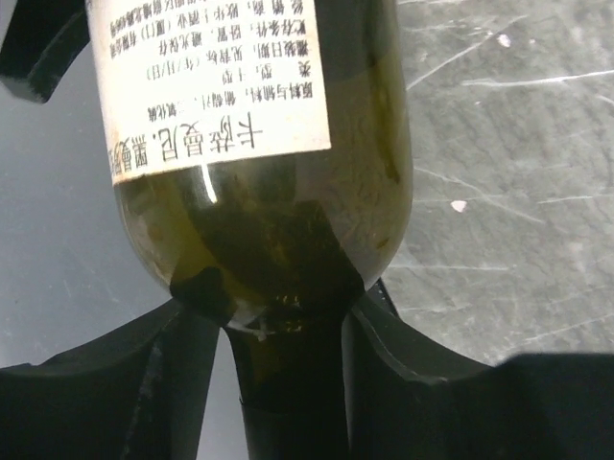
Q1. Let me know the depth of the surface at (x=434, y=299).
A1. About 32.3 cm.

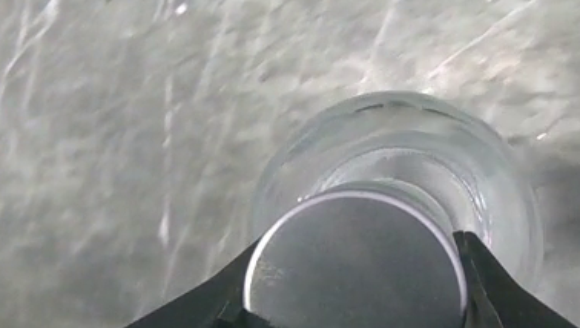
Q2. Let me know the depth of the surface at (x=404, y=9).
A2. About 34.6 cm.

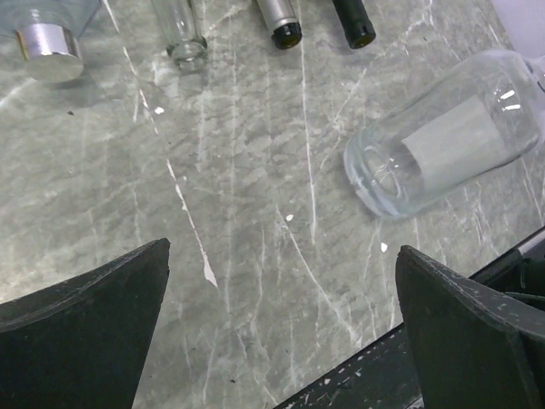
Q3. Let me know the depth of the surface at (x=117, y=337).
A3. About 10.8 cm.

